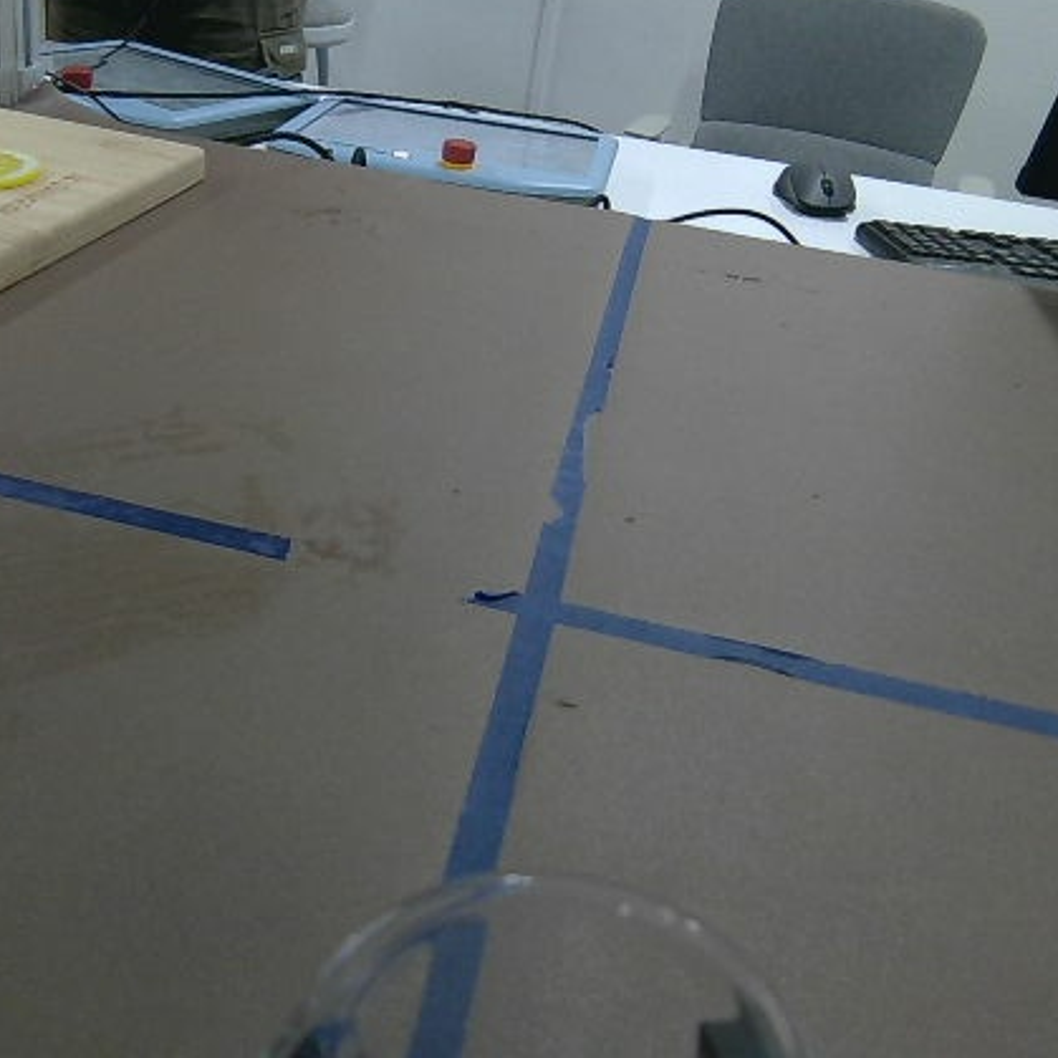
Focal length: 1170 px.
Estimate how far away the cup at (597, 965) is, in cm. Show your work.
True span ~ 8.1 cm
Edges: (324, 965), (748, 965)
Span in the image = 748 - 324 = 424 px
Depth = focal length * true span / span in the image = 1170 * 8.1 / 424 = 22.4 cm
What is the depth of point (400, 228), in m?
0.596
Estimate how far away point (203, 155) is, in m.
0.616
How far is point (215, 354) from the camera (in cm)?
43.8
